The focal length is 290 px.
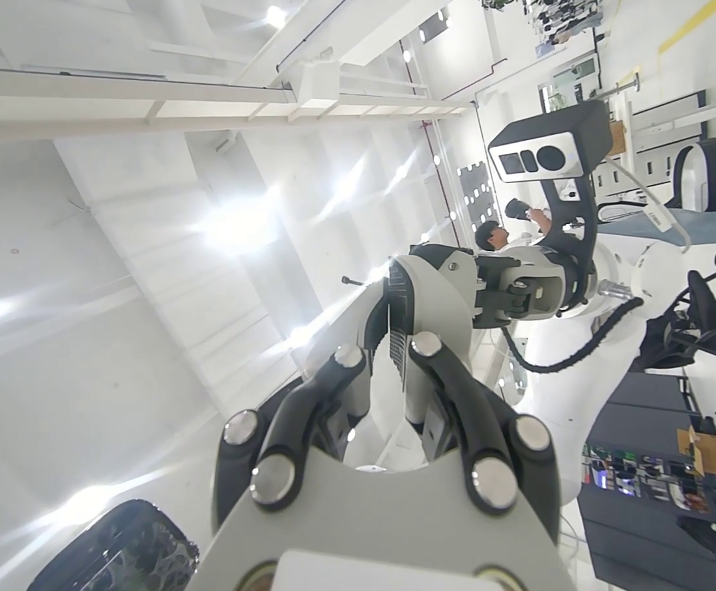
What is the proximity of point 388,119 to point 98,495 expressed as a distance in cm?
737.3

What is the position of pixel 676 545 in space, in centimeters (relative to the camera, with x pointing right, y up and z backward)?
(387.5, -302.5, -334.4)

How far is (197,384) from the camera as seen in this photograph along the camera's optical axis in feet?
14.835

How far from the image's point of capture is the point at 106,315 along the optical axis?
4000mm

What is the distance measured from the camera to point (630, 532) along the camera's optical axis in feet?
11.889

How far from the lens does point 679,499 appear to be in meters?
3.228

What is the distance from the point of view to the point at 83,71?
3218mm

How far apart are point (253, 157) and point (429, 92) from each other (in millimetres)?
4719

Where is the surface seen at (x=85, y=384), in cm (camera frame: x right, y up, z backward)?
(-318.7, -102.5, -390.0)

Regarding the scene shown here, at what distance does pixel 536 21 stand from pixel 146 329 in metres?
8.202

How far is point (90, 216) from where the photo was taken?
392.0 cm

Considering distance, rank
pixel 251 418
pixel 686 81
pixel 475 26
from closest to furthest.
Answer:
pixel 251 418 → pixel 686 81 → pixel 475 26

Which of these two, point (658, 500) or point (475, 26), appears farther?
point (475, 26)

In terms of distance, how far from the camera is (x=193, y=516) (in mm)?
4341

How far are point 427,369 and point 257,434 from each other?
0.046 metres

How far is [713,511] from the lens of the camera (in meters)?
2.966

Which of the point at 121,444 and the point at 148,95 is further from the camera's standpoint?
the point at 121,444
